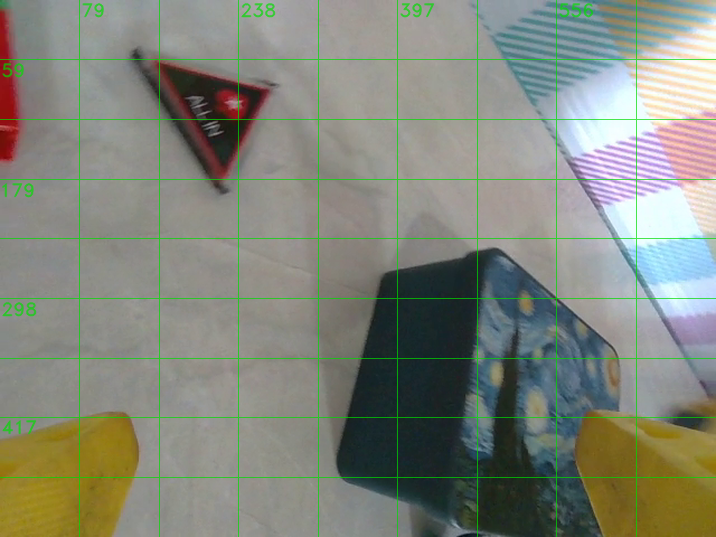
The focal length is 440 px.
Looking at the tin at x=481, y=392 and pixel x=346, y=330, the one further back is pixel x=346, y=330.
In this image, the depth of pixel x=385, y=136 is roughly 29 centimetres.
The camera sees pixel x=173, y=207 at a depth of 19 centimetres.
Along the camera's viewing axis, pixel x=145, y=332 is 18 centimetres out.
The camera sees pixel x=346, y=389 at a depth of 24 centimetres.
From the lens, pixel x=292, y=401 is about 22 centimetres away.
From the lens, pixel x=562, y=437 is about 24 centimetres away.
